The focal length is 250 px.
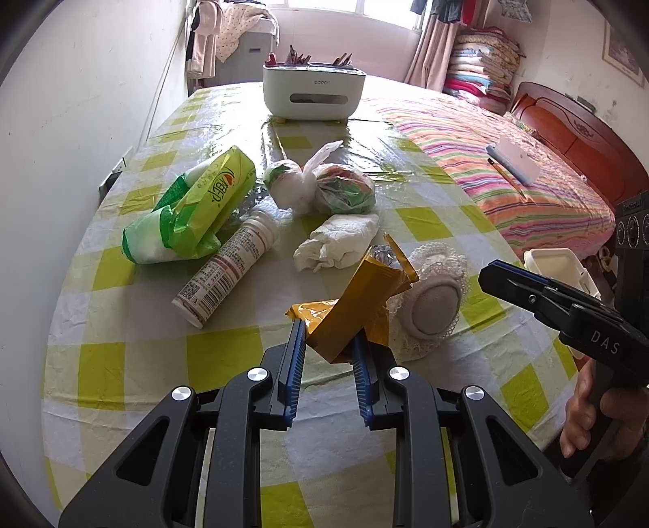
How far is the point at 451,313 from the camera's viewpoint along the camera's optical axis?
0.494 ft

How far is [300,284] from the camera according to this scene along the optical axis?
7.93 inches

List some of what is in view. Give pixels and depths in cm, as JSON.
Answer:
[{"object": "torn yellow foil wrapper", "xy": [357, 301], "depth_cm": 9.7}, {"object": "checked tablecloth", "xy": [134, 353], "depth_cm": 14.0}]

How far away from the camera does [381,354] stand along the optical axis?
93 mm

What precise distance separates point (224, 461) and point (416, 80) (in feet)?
10.425

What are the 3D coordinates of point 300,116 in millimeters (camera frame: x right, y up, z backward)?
(-50, 296, -428)

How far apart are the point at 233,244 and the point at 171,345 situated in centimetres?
9.0

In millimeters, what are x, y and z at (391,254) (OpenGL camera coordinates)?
(26, 5, -97)

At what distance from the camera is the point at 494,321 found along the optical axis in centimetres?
19.7

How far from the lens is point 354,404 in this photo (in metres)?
0.145

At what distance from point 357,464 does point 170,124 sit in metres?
0.668

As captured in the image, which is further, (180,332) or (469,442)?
(180,332)

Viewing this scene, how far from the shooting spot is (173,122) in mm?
435

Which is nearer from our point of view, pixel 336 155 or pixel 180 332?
pixel 180 332

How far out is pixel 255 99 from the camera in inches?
22.13

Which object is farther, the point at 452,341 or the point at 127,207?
the point at 127,207

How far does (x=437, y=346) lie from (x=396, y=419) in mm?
131

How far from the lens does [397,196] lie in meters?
0.304
